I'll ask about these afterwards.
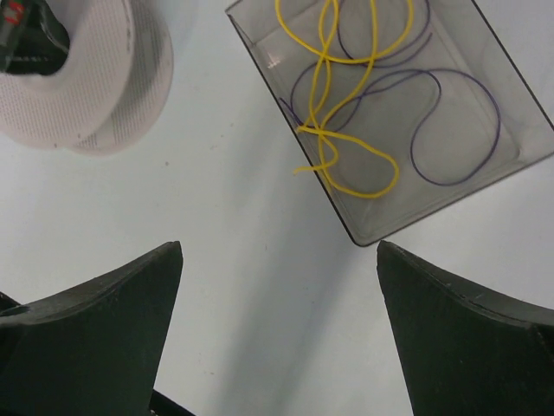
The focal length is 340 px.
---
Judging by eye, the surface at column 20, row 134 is 34.1 cm from the camera.
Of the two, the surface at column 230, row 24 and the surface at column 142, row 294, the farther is the surface at column 230, row 24.
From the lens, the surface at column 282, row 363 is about 35.0 cm away.
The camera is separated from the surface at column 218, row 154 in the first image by 35.8 cm.
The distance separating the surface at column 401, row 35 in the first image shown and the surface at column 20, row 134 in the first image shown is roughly 38.7 cm.
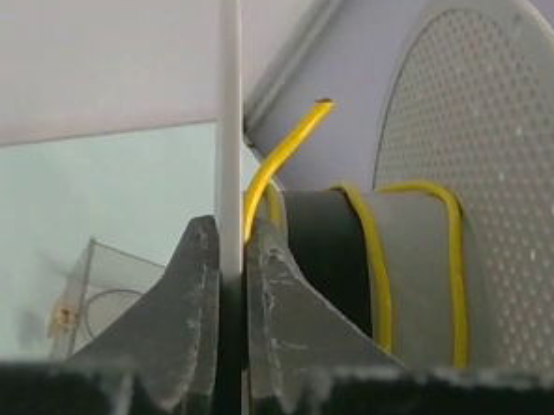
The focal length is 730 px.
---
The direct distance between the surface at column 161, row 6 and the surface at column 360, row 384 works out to 82.4 cm.
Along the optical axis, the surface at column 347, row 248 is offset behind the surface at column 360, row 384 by 14.2 cm.
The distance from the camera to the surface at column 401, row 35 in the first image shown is 30.6 cm.
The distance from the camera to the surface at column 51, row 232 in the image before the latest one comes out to 41.9 cm.
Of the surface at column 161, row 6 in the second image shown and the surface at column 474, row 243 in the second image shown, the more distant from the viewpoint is the surface at column 161, row 6 in the second image shown.
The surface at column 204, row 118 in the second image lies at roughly 106.5 cm from the camera.
